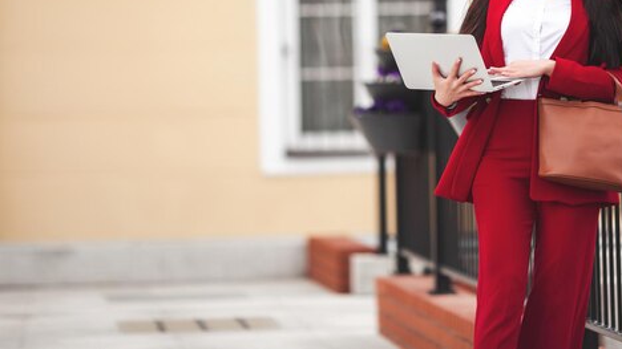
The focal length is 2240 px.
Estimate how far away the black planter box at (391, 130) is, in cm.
1162.6
